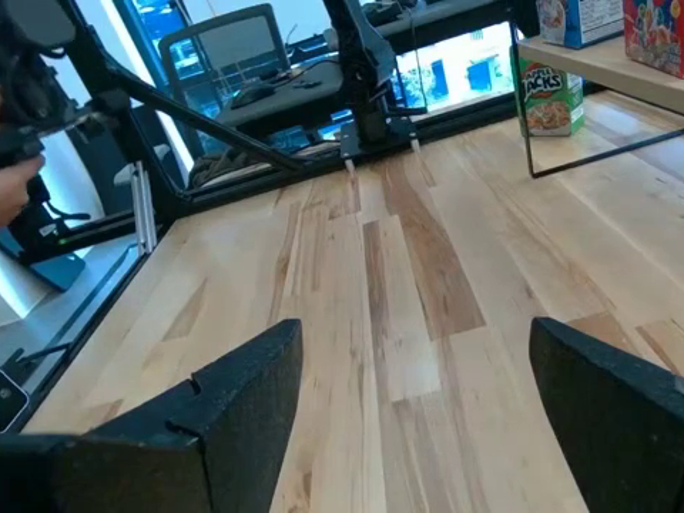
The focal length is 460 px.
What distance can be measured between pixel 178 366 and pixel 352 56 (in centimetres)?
48.1

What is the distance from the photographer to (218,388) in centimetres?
7.2

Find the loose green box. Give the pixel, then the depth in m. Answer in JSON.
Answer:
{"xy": [552, 100], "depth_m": 0.564}

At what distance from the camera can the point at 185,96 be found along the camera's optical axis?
1.812 m

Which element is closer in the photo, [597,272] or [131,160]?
[597,272]

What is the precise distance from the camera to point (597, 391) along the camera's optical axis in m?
0.074

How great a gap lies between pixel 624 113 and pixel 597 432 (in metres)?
0.647

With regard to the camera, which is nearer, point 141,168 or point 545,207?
point 545,207

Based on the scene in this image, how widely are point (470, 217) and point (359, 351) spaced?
0.687 ft

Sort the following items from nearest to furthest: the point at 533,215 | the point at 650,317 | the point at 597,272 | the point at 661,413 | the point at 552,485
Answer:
the point at 661,413 < the point at 552,485 < the point at 650,317 < the point at 597,272 < the point at 533,215

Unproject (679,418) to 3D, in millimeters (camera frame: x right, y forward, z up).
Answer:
(44, 57, -21)

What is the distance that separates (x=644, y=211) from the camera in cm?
38.8

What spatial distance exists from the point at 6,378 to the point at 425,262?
38.9 cm

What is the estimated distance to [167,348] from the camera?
45.9 centimetres

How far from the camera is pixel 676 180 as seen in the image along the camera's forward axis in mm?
414

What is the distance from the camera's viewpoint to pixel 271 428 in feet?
0.281

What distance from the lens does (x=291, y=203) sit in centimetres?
68.9

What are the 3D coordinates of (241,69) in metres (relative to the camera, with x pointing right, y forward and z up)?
(-0.376, 1.773, 0.708)
